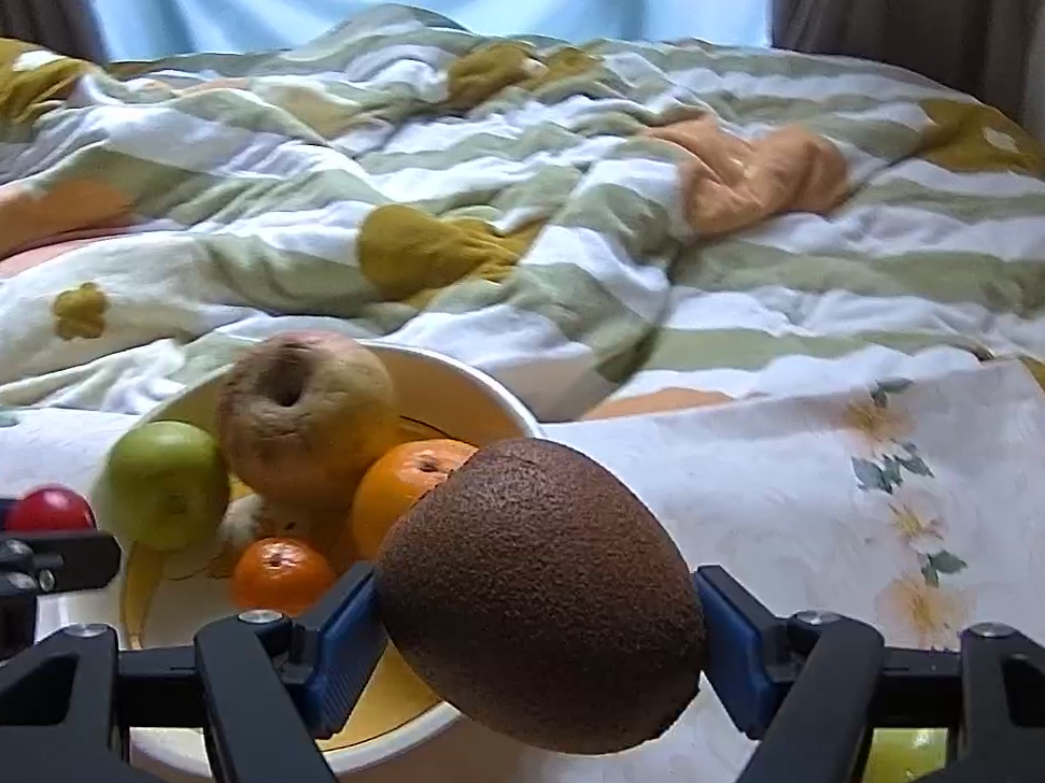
If the camera faces along -z, as in OpenGL, which would have the smaller z coordinate, the orange seen at (280, 574) or the brown kiwi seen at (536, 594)?
A: the orange
B: the brown kiwi
Answer: A
For someone standing across from the camera and looking straight back at it, is the brown kiwi to the right or left of the wrinkled brown apple seen at (309, 400)?
A: left
B: right
Answer: A
If you flipped this picture across its vertical axis, on which side of the brown kiwi would the green apple seen at (166, 478) be: right or left?
A: left
B: right
Answer: B
Suppose a robot drags the green apple seen at (166, 478) a little to the left. Relative to the image, is that away from the centre or toward the centre?
A: away from the centre
B: toward the centre
Answer: A
